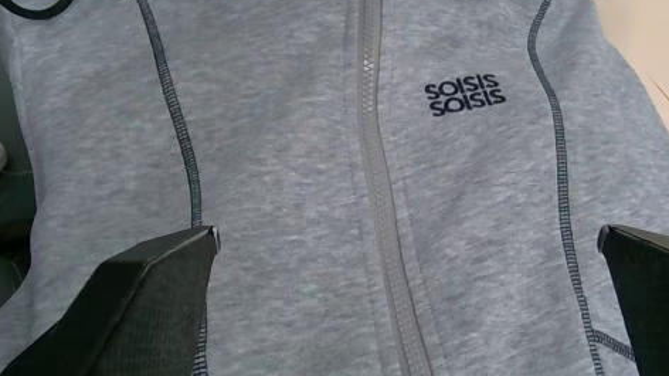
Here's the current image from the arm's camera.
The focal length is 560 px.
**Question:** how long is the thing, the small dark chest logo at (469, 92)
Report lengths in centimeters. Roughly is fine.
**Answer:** 4

